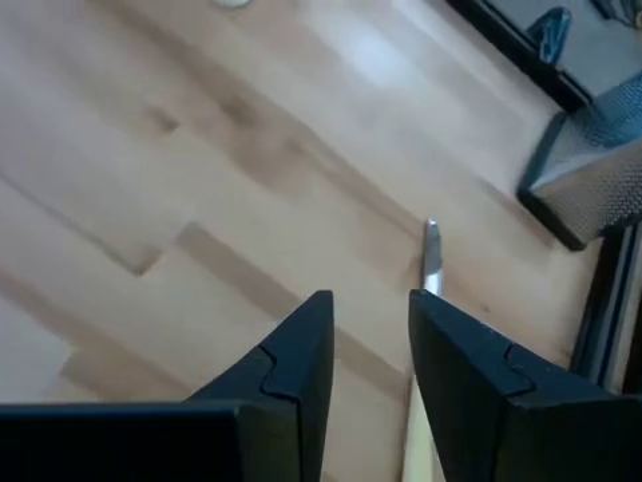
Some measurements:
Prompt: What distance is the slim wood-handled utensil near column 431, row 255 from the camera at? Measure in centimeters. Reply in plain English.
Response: Around 30.5 cm.

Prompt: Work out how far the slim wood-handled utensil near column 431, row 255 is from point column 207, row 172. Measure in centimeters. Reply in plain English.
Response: Straight line: 16.0 cm.

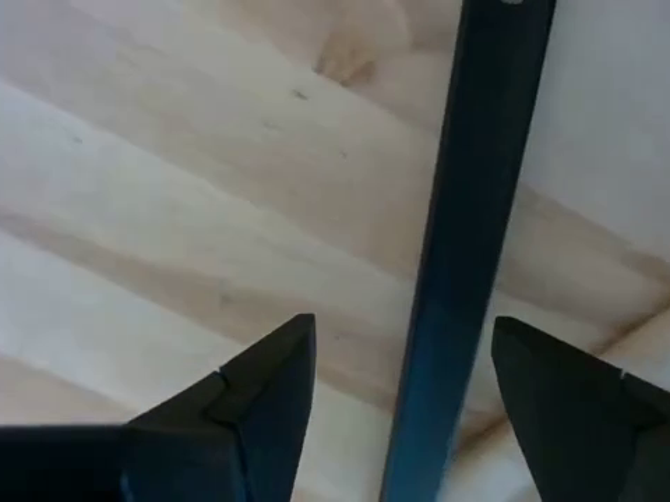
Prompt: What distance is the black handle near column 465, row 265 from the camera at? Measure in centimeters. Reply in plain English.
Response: Around 13.5 cm.

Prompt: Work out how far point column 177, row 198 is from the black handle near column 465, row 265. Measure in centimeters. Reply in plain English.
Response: Straight line: 9.2 cm.

